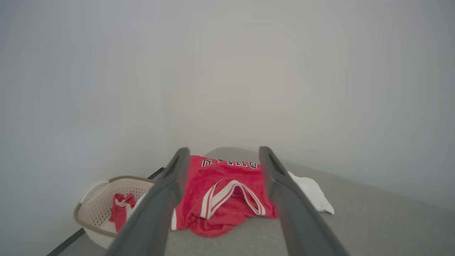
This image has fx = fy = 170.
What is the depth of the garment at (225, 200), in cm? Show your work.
Physical size ≈ 14.5 cm
Edges: (222, 234), (230, 161)
Size in pixels = √((230 − 222)² + (234 − 161)²) = 73 px
Distance = focal length × physical size / size in pixels = 170 × 14.5 / 73 = 33.8 cm
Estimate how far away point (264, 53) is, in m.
0.548
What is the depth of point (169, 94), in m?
0.713
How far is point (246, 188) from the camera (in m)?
0.334
